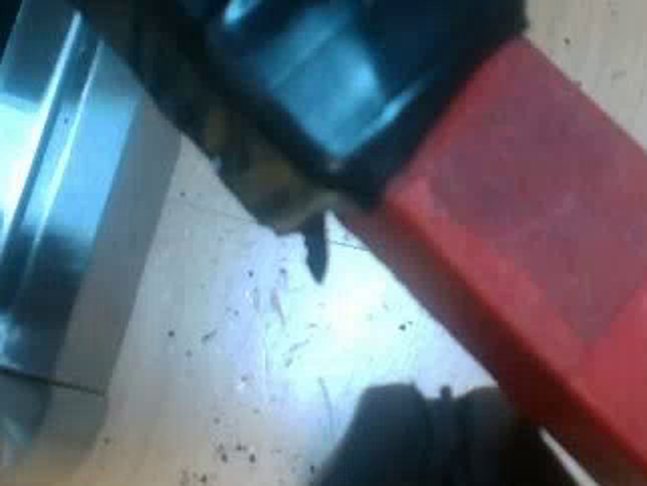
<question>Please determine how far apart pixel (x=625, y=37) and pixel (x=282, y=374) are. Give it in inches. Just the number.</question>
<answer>4.9</answer>
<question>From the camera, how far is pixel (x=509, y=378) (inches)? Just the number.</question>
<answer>4.3</answer>
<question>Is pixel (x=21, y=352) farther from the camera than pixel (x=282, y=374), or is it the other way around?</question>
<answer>pixel (x=282, y=374)</answer>
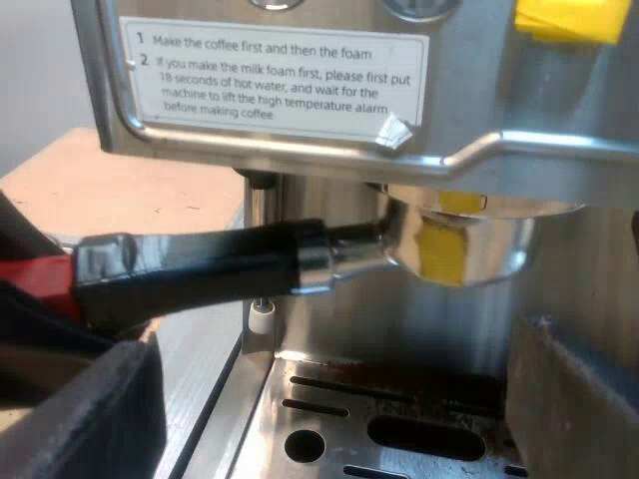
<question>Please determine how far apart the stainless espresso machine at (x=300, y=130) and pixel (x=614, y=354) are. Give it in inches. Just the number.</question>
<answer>8.8</answer>
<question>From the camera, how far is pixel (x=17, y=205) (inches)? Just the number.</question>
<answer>22.3</answer>
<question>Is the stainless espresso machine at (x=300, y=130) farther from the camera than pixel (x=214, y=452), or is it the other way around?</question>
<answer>pixel (x=214, y=452)</answer>
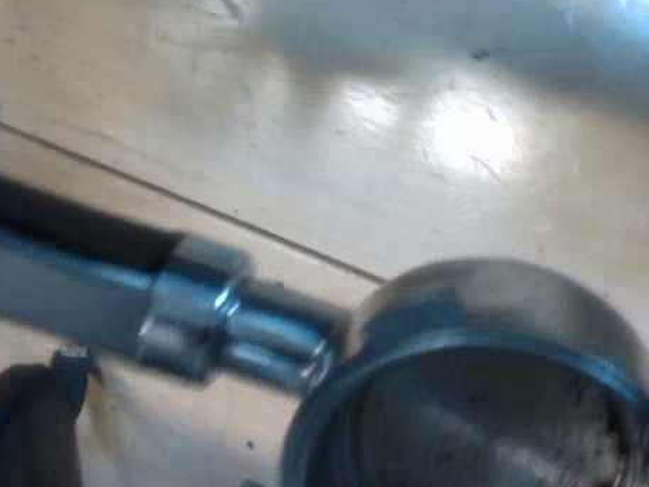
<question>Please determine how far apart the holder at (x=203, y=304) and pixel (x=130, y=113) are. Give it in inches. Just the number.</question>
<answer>7.6</answer>
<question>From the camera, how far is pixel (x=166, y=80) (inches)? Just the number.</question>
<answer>12.1</answer>
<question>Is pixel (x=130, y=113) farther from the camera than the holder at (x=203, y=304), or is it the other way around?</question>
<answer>pixel (x=130, y=113)</answer>
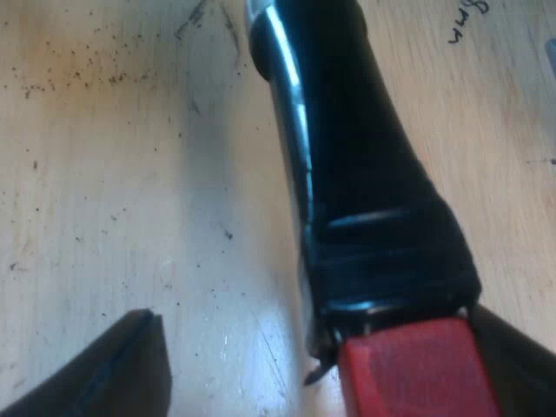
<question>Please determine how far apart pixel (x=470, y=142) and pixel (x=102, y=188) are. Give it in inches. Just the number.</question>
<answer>7.4</answer>
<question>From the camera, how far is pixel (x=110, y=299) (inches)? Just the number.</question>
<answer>9.7</answer>
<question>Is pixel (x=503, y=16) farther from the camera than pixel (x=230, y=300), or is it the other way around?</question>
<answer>pixel (x=503, y=16)</answer>
